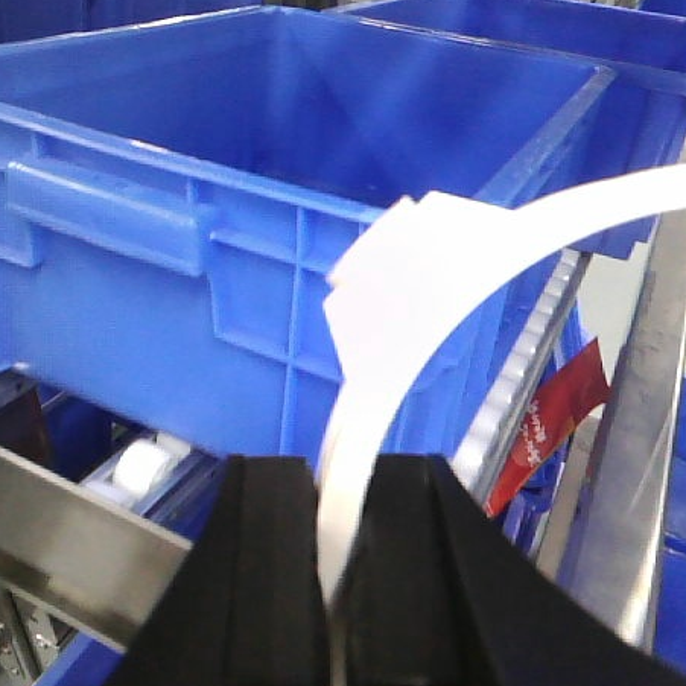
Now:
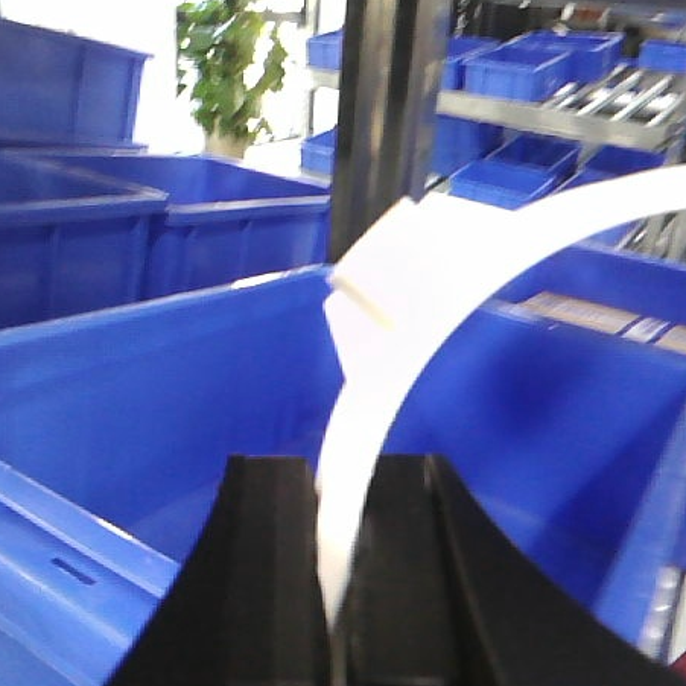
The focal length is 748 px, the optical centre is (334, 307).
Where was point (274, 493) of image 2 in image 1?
on the gripper
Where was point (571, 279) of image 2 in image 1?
[497, 24]
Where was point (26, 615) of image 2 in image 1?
[84, 216]
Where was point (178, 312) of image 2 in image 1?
[141, 38]
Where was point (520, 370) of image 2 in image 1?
[450, 87]
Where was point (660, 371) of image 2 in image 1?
[568, 71]
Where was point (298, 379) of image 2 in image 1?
[252, 116]
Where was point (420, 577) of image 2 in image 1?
on the gripper
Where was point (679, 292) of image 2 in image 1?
[596, 28]
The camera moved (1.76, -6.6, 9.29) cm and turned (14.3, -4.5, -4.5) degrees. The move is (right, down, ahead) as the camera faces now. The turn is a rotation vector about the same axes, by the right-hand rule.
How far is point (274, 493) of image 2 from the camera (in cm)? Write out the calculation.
In image 1: it moves with the camera, so can't triangulate
Estimated depth ≈ 10.5 cm
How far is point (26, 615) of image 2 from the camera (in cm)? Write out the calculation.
In image 1: (84, 216)
Lens distortion: small
Without the rotation = (84, 216) rotated by (-14.3, 4.5, 4.5) degrees = (149, 387)
Parallax in y = 387 - 615 = -228 px
Pixels from centre = 387 - 307 = 80 px
Depth = (focal length × move down - pixels from centre × move ahead) / parallax = (748 × (-6.6) - 80 × 9.29) / (-228) = (-4936.8 - 743.2) / (-228) = -5680 / (-228) = 24.9 cm
